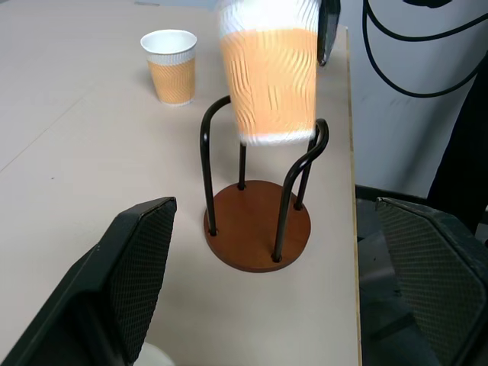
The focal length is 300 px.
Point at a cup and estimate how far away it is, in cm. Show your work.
Pixel: (166, 72)
Edges: (168, 30), (168, 104)
Size in the image = 104 - 30 = 74 px
Physical size ≈ 10.0 cm
Distance from the camera = focal length * physical size / size in the image = 300 * 10.0 / 74 = 40.5 cm
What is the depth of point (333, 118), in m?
0.410
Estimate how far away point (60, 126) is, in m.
0.390
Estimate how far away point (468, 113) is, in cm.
78.3
